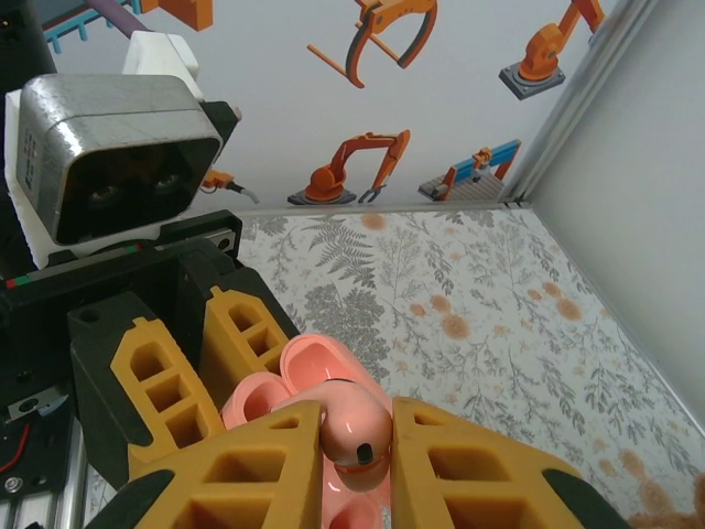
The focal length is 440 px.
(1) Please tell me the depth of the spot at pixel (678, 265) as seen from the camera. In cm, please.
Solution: Somewhere near 62.9 cm.
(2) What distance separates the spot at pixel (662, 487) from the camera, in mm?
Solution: Close to 501 mm.
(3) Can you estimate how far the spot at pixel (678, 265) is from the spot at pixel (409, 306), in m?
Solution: Around 0.403 m, point to point.
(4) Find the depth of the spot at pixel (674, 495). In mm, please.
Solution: 497 mm or so.
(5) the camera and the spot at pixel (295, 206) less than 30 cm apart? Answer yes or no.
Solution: No.
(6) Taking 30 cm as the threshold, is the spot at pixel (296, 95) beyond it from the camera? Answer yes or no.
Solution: Yes.
